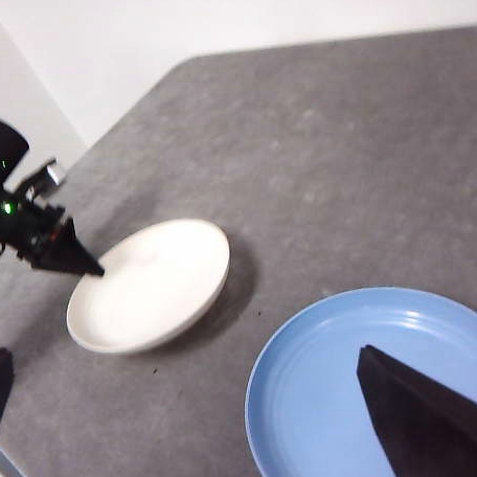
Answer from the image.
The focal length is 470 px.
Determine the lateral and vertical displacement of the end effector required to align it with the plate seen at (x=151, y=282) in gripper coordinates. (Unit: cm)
4 left, 17 down
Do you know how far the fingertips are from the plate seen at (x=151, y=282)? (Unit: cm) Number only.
44
